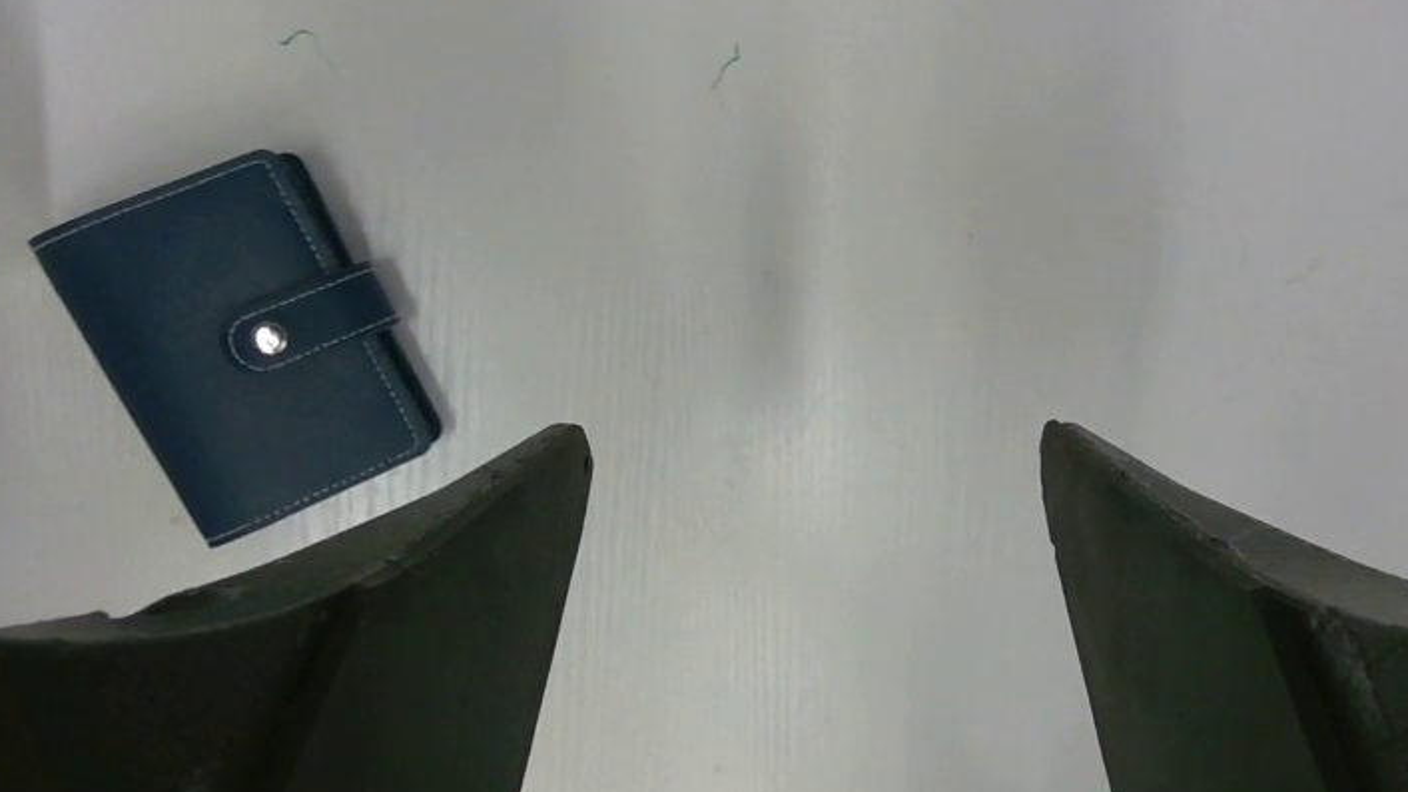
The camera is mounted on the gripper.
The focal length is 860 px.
Please report the distance between the lens and the navy card holder.
26 cm.
width of the navy card holder?
8 cm.
